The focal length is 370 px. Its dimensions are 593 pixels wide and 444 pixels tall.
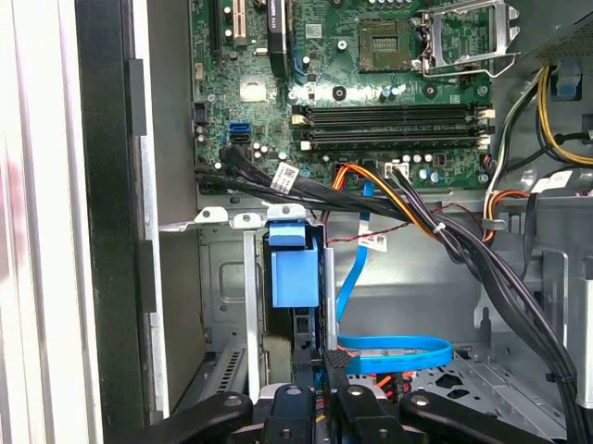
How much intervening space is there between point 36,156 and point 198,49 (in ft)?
0.575

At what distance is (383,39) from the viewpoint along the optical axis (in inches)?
11.77

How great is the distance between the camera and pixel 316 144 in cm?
28.2

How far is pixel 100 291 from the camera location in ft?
0.499

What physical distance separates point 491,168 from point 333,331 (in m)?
0.211

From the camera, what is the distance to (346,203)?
0.248m

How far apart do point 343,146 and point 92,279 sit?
0.202 meters

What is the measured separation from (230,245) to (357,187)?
0.119m

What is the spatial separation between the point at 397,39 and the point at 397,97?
0.047 m

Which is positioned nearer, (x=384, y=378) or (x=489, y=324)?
(x=384, y=378)

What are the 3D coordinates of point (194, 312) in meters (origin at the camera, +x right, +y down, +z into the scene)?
(-0.078, 0.067, 0.286)

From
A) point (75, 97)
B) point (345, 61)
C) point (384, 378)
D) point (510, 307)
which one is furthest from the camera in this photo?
point (75, 97)

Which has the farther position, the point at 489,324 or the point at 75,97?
the point at 75,97

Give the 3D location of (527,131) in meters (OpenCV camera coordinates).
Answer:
(0.199, -0.081, 0.310)

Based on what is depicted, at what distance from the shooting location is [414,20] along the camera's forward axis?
0.298 m

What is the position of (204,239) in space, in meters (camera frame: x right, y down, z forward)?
(-0.078, 0.011, 0.320)

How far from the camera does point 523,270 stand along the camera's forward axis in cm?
23.6

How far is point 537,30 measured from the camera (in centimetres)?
25.3

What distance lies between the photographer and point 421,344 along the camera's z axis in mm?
186

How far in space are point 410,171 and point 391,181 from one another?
3.6cm

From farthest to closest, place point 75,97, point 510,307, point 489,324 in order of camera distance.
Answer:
point 75,97
point 489,324
point 510,307

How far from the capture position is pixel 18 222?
0.329 m

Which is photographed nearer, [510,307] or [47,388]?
[510,307]
